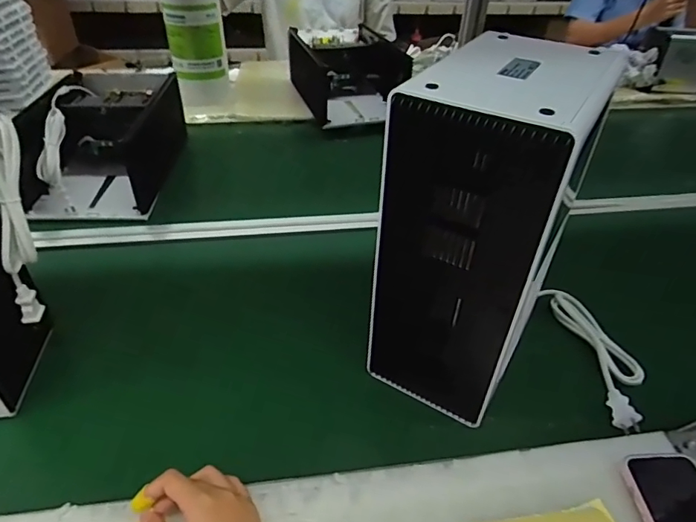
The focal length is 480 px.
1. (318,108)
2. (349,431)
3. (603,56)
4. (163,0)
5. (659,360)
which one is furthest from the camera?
(318,108)

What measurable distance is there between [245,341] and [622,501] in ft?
1.502

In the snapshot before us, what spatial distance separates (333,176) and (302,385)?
573 mm

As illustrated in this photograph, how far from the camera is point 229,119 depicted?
3.597 feet

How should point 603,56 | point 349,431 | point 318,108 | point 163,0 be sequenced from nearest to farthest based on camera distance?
point 603,56 < point 349,431 < point 163,0 < point 318,108

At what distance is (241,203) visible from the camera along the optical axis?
1137 millimetres

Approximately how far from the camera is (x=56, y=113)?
82.5cm

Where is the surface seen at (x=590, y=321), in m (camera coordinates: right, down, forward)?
(0.321, 0.080, 0.632)

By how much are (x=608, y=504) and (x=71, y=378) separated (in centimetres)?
61.3

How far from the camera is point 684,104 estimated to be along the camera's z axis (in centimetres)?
128.3

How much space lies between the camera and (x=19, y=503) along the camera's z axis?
0.534 m

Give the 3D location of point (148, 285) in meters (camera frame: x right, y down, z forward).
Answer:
(-0.271, 0.033, 0.646)

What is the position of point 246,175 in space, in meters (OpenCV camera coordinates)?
(-0.240, -0.202, 1.127)

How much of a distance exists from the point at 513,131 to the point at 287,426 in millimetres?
442

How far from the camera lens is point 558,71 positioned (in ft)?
1.291

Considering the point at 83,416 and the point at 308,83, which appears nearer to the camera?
the point at 83,416

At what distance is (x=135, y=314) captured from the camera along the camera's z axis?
632mm

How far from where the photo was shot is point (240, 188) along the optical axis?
113.3cm

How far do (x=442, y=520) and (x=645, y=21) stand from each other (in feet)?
5.499

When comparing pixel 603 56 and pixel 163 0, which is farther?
pixel 163 0

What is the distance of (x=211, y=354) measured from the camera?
0.637 metres

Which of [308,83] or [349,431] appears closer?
[349,431]

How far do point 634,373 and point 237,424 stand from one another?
1.596 feet
